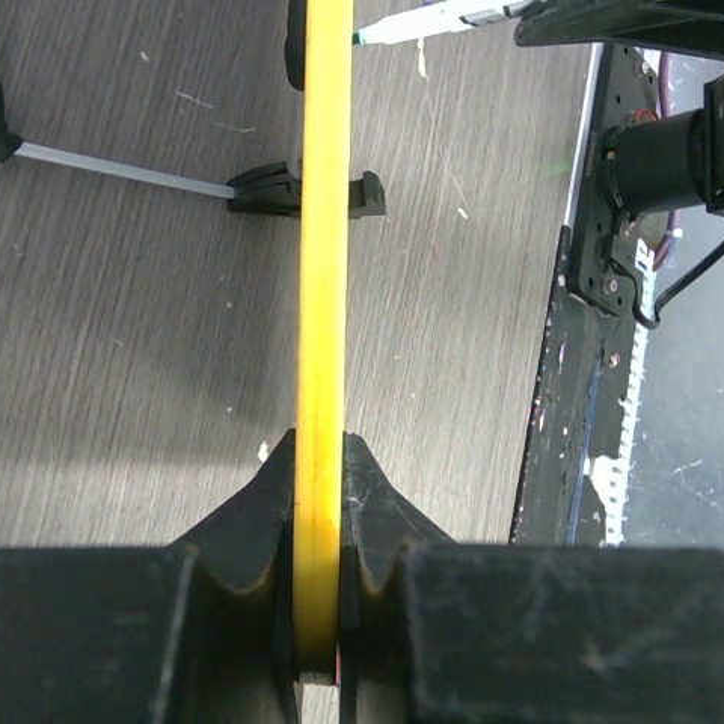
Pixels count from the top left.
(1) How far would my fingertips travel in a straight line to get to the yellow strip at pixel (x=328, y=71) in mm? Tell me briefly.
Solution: roughly 84 mm
